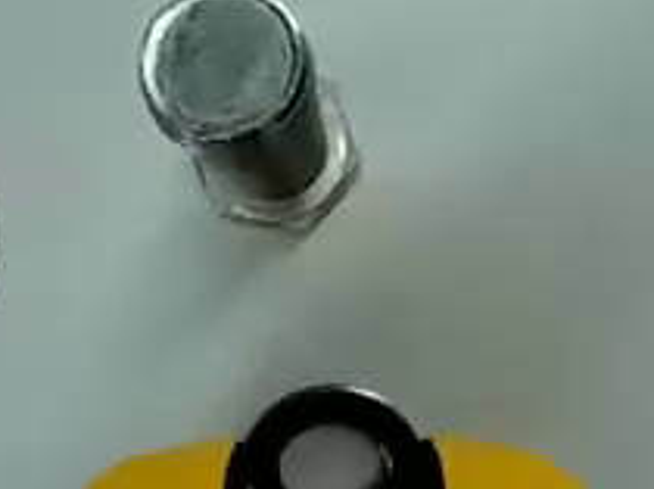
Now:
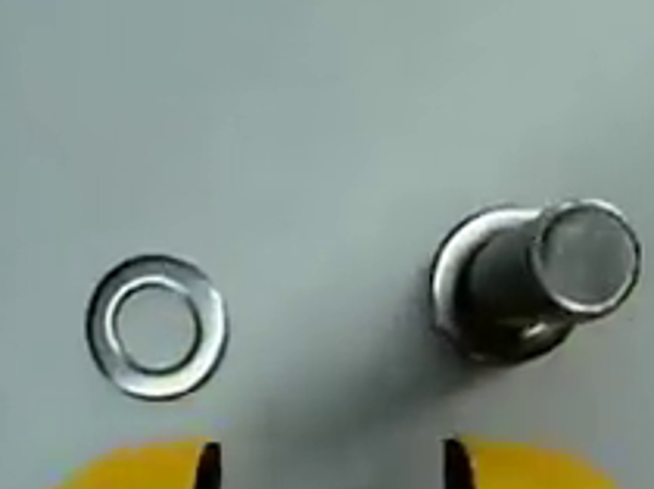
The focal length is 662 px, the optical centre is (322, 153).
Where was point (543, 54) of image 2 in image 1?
out of view
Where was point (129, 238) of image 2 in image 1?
out of view
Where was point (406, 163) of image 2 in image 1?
hidden
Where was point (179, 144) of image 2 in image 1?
out of view
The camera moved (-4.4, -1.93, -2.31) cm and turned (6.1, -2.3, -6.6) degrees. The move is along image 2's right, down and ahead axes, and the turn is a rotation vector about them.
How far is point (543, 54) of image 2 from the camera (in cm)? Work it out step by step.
Match in image 1: out of view, so can't triangulate
Depth by eye ≈ 17.4 cm
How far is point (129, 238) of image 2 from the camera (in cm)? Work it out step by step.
Match in image 1: out of view, so can't triangulate
Depth by eye ≈ 16.4 cm
